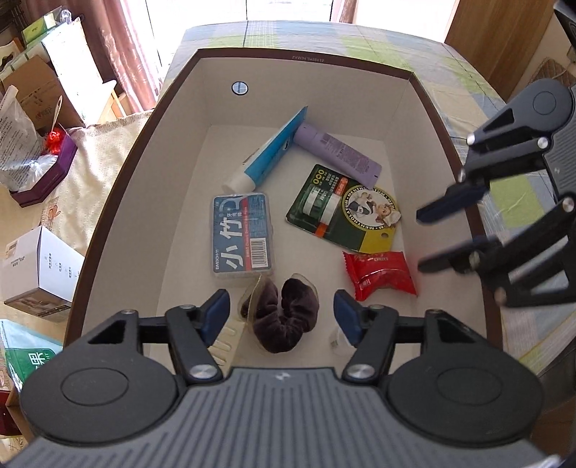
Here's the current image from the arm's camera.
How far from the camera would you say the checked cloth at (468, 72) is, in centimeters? The z-distance from the camera to the checked cloth at (468, 72) is 50.8 centimeters.
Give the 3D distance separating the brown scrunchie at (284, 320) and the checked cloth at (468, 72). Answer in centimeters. Going straight from the brown scrunchie at (284, 320) to the checked cloth at (468, 72) covers 77.8 centimeters.
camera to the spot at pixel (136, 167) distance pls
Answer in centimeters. From the look of it, the spot at pixel (136, 167) is 16.9 centimeters from the camera.
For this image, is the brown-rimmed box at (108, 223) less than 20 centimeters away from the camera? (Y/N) Y
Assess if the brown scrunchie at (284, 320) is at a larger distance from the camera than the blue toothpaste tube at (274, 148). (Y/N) N
